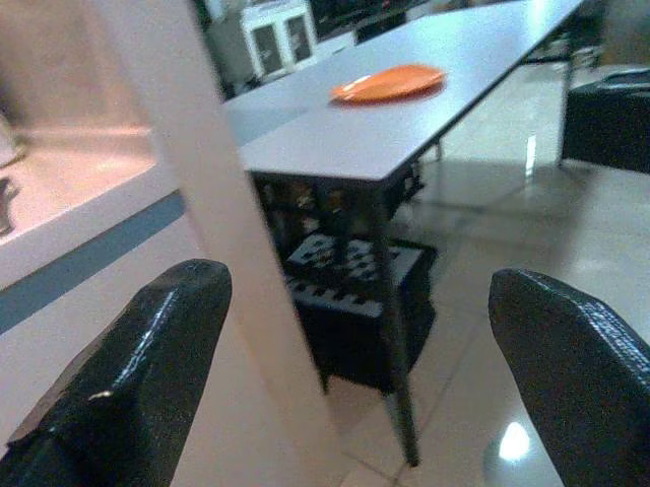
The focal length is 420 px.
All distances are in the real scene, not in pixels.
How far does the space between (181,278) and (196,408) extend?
0.027 meters

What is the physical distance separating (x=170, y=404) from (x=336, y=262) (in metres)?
0.851

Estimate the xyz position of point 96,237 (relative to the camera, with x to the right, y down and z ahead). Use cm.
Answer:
(-21.3, -0.4, 38.0)

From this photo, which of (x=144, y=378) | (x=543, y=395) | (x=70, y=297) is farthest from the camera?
(x=70, y=297)

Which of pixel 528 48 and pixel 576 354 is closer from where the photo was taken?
pixel 576 354

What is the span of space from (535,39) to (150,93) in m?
0.953

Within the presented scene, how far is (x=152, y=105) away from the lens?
0.396m

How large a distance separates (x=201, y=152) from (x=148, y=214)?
87 millimetres

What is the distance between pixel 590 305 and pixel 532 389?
0.075 feet

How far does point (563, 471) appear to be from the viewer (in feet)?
0.247

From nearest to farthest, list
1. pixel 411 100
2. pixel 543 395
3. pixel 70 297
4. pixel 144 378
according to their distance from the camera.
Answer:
pixel 144 378
pixel 543 395
pixel 70 297
pixel 411 100

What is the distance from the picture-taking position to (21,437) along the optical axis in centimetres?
5.4

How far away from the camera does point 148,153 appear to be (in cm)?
41.7

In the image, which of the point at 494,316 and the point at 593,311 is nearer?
the point at 593,311

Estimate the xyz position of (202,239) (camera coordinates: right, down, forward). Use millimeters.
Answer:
(-143, -3, 471)

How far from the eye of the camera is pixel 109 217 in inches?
14.97

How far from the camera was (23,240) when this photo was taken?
0.334 m

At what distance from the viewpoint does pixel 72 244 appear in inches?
14.12

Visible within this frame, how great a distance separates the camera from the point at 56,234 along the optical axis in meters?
0.351

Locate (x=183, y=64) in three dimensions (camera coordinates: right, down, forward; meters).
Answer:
(-0.144, -0.177, 0.411)

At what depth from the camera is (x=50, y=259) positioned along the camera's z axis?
347mm

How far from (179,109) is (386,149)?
29.6 cm
